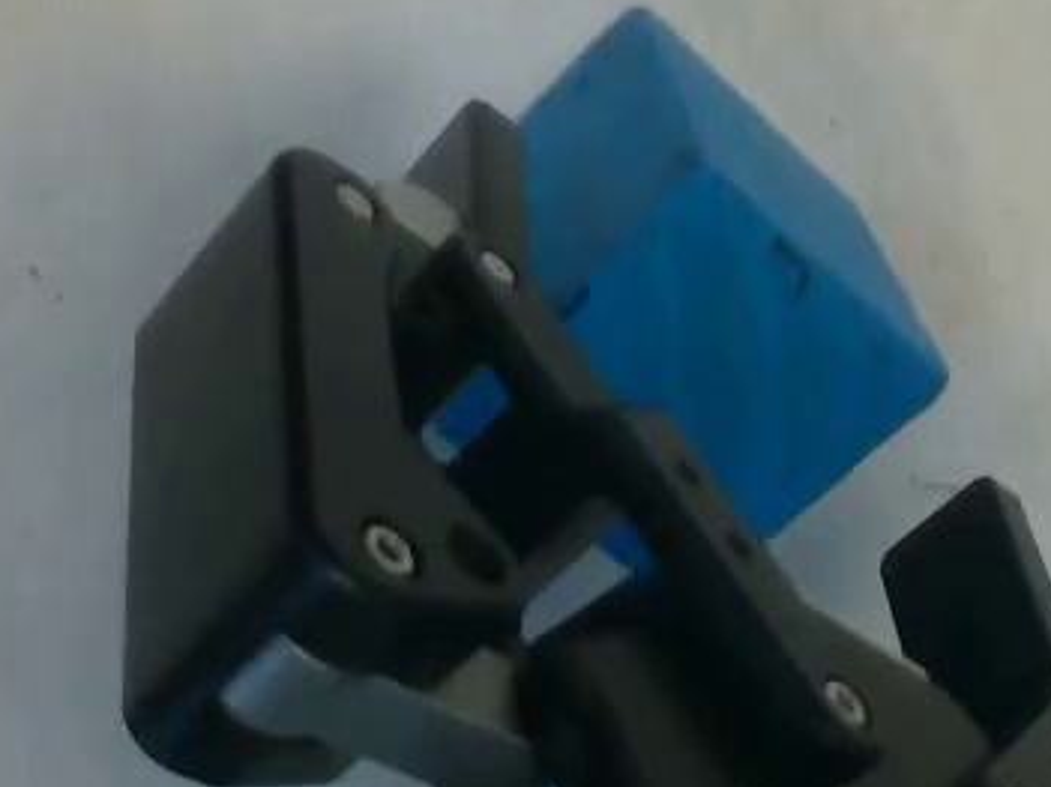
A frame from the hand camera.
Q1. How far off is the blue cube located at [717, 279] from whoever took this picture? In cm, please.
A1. Looks like 22.1 centimeters.

